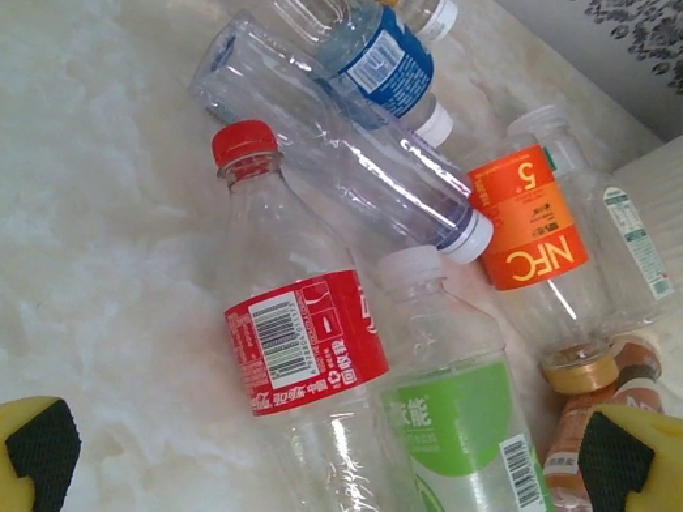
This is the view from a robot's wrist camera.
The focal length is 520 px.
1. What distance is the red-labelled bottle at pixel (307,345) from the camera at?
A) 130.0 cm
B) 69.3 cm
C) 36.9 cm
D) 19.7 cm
D) 19.7 cm
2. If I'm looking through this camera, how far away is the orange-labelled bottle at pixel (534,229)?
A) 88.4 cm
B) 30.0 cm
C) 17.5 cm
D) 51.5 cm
B) 30.0 cm
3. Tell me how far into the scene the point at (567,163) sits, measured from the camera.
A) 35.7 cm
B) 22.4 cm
A) 35.7 cm
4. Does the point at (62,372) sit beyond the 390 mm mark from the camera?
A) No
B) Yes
A) No
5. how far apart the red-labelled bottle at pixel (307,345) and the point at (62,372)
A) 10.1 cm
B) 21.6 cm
A) 10.1 cm
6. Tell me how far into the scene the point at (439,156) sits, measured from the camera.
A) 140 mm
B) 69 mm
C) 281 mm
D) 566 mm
C) 281 mm
